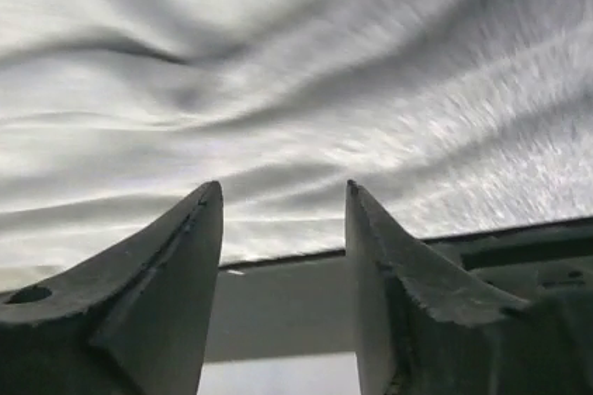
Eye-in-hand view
Check whether the grey fabric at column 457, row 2 sits less than 20 centimetres away from the jaw tips.
Yes.

